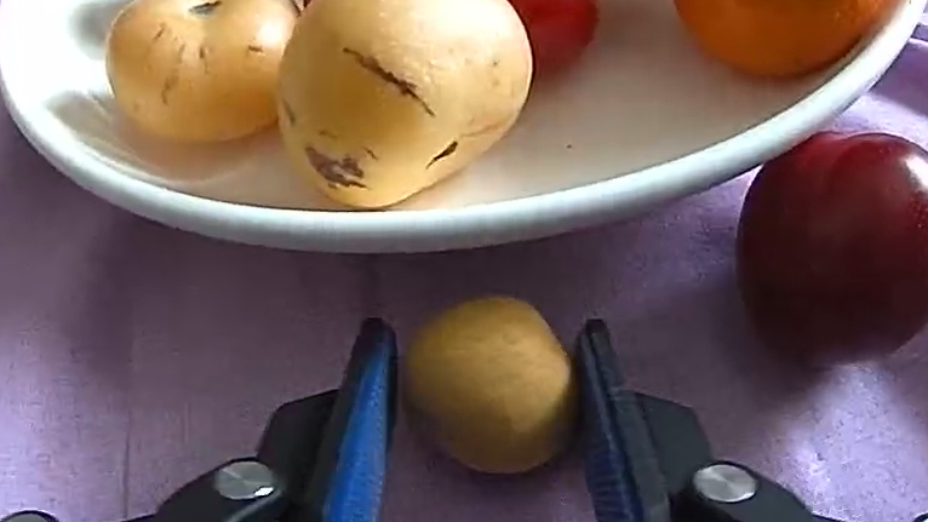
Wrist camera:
Which way across the photo must the dark red plum at column 851, row 246 be dragged so that it reaches the white oval plate at column 97, row 165? Answer right or left. Answer: Left.
The small tan fruit at column 491, row 383 is where the white oval plate at column 97, row 165 has to end up. Which way does it move, left or right? Answer: Right.
Image-space vertical direction of the white oval plate at column 97, row 165 relative to the dark red plum at column 851, row 246: up or down? Answer: Up.
Does the small tan fruit at column 491, row 383 span less than 5.1 cm in width? Answer: Yes.
Take the white oval plate at column 97, row 165 as the reference point: in the frame, is the small tan fruit at column 491, row 383 up or down from it? Answer: Down.
